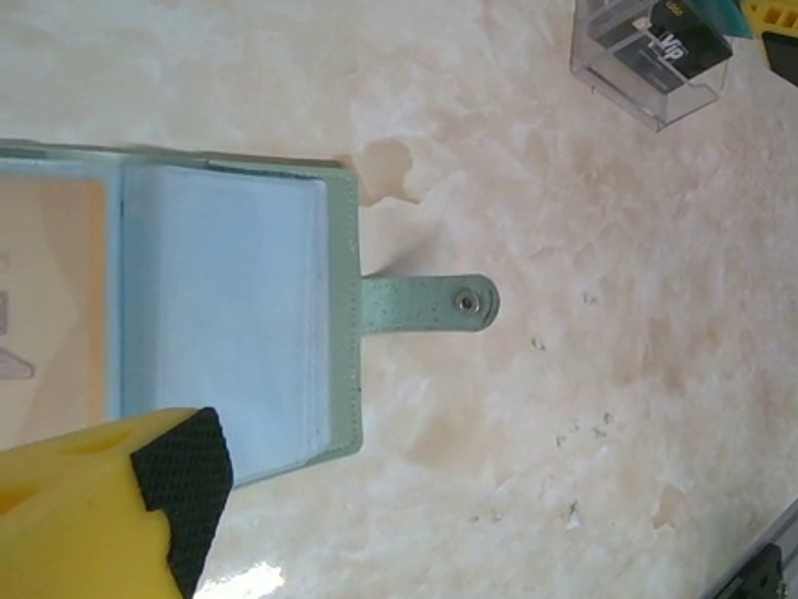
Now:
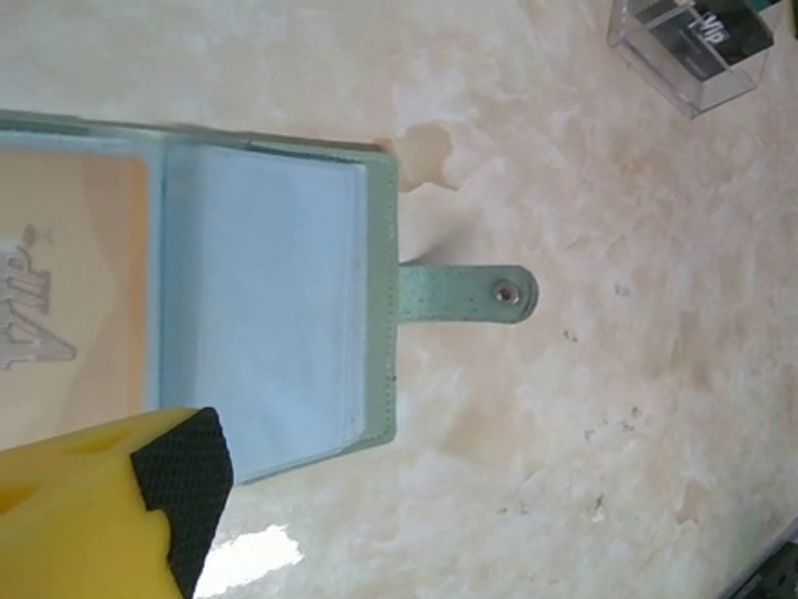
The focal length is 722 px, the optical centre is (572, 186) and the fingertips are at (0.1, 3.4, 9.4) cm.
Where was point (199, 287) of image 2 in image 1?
[159, 304]
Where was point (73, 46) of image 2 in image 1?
[28, 72]
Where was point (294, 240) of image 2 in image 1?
[254, 255]
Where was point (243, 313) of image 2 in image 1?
[204, 328]
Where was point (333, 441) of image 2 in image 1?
[297, 453]
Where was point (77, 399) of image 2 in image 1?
[37, 416]
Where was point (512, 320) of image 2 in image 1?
[474, 329]
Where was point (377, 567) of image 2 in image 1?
[347, 577]
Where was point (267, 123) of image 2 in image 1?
[225, 142]
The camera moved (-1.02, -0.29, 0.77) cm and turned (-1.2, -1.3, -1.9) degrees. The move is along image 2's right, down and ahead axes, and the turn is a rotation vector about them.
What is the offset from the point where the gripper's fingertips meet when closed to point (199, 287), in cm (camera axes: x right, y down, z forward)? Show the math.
Match in image 1: (159, 304)
Lens distortion: small
Corrected for the turn = (159, 304) rotated by (1.2, 1.3, 1.9) degrees = (178, 274)
Disparity in x = 178 - 199 = -21 px
Pixels from centre = 178 - 572 = -394 px
Depth = (focal length * move right - pixels from centre * move ahead) / disparity = (722 * (-1.02) - (-394) * 0.77) / (-21) = (-736.44 - (-303.38)) / (-21) = -433.06 / (-21) = 20.6 cm
Right of the camera ≈ -10.8 cm
Down from the camera ≈ 2.9 cm
Offset = (right, down, depth) - fingertips = (-10.8, 2.9, 20.6) - (0.1, 3.4, 9.4) = (-10.9, -0.5, 11.2) cm
Between the fingers? no
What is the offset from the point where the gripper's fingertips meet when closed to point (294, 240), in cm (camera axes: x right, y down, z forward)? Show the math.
Match in image 1: (254, 255)
Lens distortion: small
Corrected for the turn = (254, 255) rotated by (1.2, 1.3, 1.9) degrees = (272, 229)
Disparity in x = 272 - 294 = -22 px
Pixels from centre = 272 - 572 = -300 px
Depth = (focal length * move right - pixels from centre * move ahead) / disparity = (722 * (-1.02) - (-300) * 0.77) / (-22) = (-736.44 - (-231)) / (-22) = -505.44 / (-22) = 23.0 cm
Right of the camera = (x - centre x) * depth / focal length = (294 - 572) * 23.0 / 722 = -8.9 cm
Down from the camera = (y - centre y) * depth / focal length = (240 - 186) * 23.0 / 722 = 1.7 cm
Offset = (right, down, depth) - fingertips = (-8.9, 1.7, 23.0) - (0.1, 3.4, 9.4) = (-9.0, -1.7, 13.6) cm
Between the fingers? no
